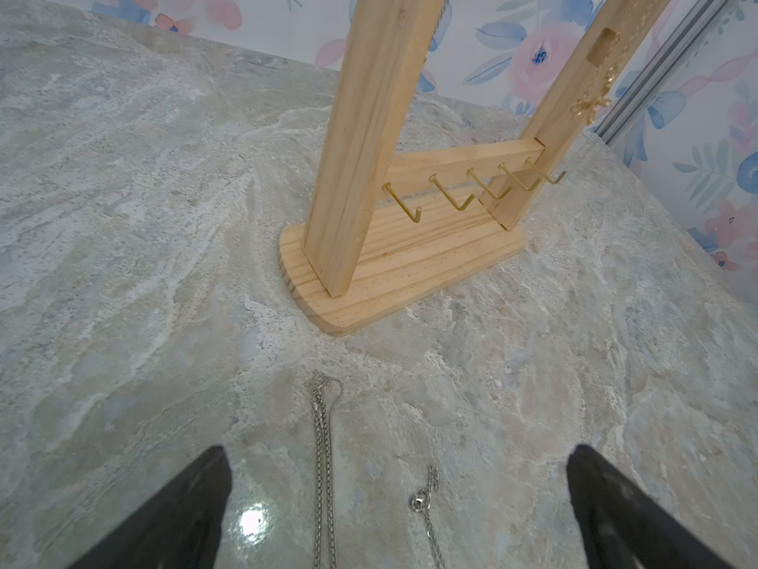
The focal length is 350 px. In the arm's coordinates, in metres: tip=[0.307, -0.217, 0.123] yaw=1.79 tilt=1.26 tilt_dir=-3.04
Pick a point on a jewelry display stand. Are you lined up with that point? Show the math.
Jewelry display stand: at (351, 266)
Spot straight below the gripper: (320, 531)
Gap right in the image ≈ -0.009 m, ignoring height (the point only appears right of the landing spot because of the viewpoint)
Gap up in the image ≈ 0.122 m
Image right, in the arm's axes = (cos(yaw), sin(yaw)) = (cos(1.79), sin(1.79)) = (-0.217, 0.976)
Image up, in the arm's axes = (-sin(yaw), cos(yaw)) = (-0.976, -0.217)
Move = gap right × image right + gap up × image up = -0.009 × (-0.217, 0.976) + 0.122 × (-0.976, -0.217) = (-0.117, -0.035) m
Target = tip + move = (0.307, -0.217) + (-0.117, -0.035) = (0.190, -0.252) m
Distance to move = √((-0.117)² + (-0.035)²) = 0.122 m
Lined up (within 0.02 m)? 0.122 ≥ 0.02, so no
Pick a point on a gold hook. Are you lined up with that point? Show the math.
Gold hook: at (438, 185)
Spot straight below the gripper: (320, 531)
Gap right in the image ≈ 0.038 m
Gap up in the image ≈ 0.174 m
Image right, in the arm's axes = (cos(yaw), sin(yaw)) = (cos(1.79), sin(1.79)) = (-0.217, 0.976)
Image up, in the arm's axes = (-sin(yaw), cos(yaw)) = (-0.976, -0.217)
Move = gap right × image right + gap up × image up = 0.038 × (-0.217, 0.976) + 0.174 × (-0.976, -0.217) = (-0.178, -0.001) m
Target = tip + move = (0.307, -0.217) + (-0.178, -0.001) = (0.129, -0.218) m
Distance to move = √((-0.178)² + (-0.001)²) = 0.178 m
Lined up (within 0.02 m)? 0.178 ≥ 0.02, so no
